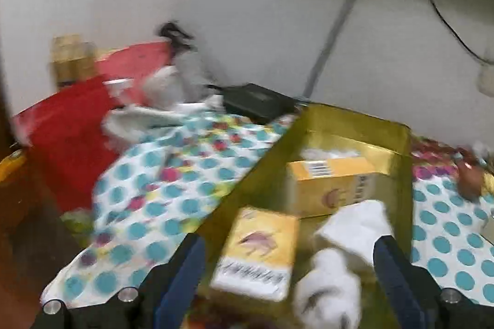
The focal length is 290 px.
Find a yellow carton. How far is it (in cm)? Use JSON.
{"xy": [259, 251], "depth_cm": 20.7}
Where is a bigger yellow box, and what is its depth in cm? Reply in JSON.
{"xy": [330, 188], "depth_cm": 27.2}
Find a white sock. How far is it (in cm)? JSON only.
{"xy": [335, 275], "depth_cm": 17.7}
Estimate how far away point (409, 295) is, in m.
0.076
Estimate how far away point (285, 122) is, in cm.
47.4
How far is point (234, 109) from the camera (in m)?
0.470
